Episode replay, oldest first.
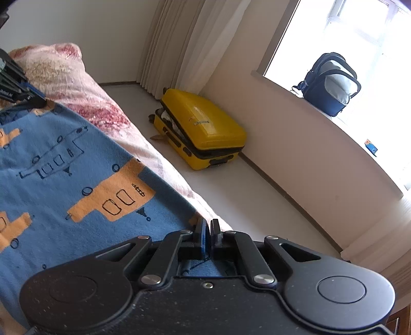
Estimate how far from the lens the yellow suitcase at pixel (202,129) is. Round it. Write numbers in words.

one hundred thirteen centimetres

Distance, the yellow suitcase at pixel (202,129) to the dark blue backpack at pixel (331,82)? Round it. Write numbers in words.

ninety-three centimetres

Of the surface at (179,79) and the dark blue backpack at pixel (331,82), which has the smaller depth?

the dark blue backpack at pixel (331,82)

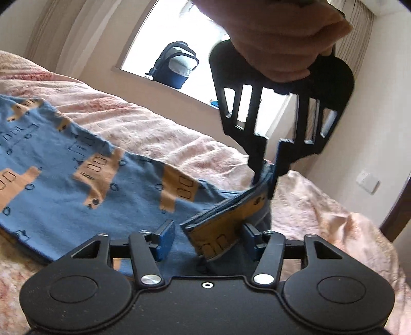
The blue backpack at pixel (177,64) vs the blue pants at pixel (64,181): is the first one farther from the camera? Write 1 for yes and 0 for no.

1

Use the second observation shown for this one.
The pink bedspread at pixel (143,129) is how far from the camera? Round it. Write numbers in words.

thirty-two centimetres

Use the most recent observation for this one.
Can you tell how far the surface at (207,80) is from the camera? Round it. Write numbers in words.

one hundred ninety-six centimetres

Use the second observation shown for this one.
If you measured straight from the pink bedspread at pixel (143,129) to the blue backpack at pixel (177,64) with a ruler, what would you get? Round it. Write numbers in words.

one hundred forty-nine centimetres

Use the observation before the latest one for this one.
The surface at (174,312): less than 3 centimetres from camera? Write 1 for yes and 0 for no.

0

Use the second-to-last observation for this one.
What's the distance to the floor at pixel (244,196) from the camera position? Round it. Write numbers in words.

one hundred twenty-six centimetres

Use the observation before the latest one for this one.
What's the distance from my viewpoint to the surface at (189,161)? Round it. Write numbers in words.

one hundred twenty-seven centimetres

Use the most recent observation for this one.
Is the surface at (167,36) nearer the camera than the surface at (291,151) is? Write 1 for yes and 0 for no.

0

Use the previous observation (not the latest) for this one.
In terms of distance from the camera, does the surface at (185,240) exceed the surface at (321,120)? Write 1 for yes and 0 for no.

0

